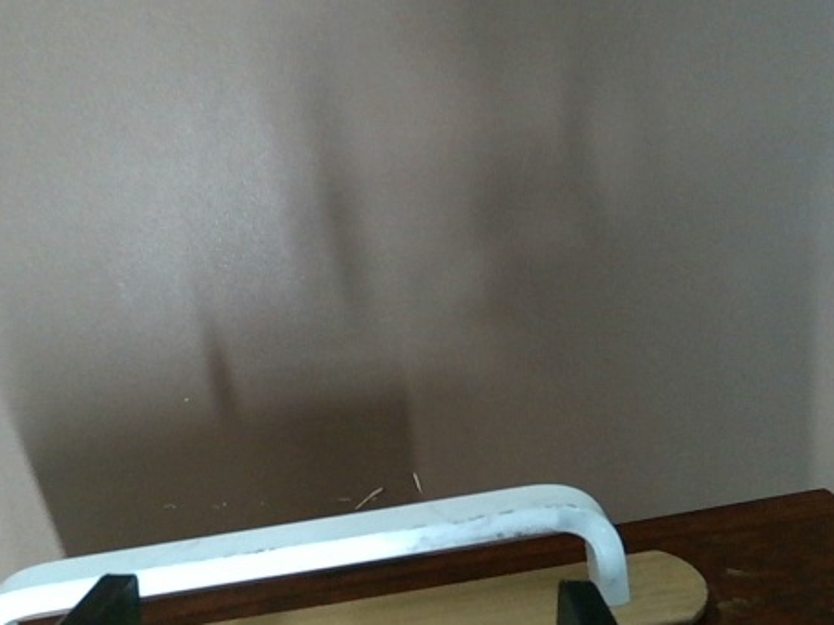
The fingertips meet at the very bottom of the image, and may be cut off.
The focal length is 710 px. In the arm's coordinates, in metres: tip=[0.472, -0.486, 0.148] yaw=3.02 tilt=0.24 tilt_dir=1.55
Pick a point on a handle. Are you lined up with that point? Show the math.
Handle: at (319, 543)
Going straight down, the gripper lands at: (361, 355)
Gap right in the picture ≈ -0.007 m
Gap up in the picture ≈ 0.009 m (as if seen from straight overhead; perspective puts the point's pixel below the landing spot)
Picture right, in the arm's axes = (cos(yaw), sin(yaw)) = (cos(3.02), sin(3.02)) = (-0.993, 0.121)
Picture up, in the arm's axes = (-sin(yaw), cos(yaw)) = (-0.121, -0.993)
Move = gap right * picture right + gap up * picture up = -0.007 * (-0.993, 0.121) + 0.009 * (-0.121, -0.993) = (0.006, -0.010) m
Goal = tip + move = (0.472, -0.486) + (0.006, -0.010) = (0.478, -0.496) m
Distance to move = sqrt(0.006^2 + (-0.010)^2) = 0.012 m
Lined up (within 0.02 m)? 0.012 < 0.02, so yes
